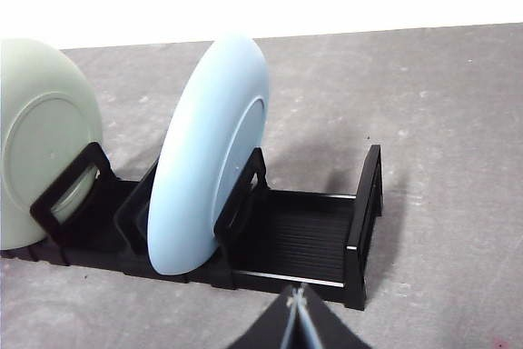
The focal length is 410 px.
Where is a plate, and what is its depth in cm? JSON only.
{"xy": [216, 124], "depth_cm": 25.0}
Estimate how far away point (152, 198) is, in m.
0.246
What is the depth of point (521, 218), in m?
0.363
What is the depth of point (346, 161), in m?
0.460
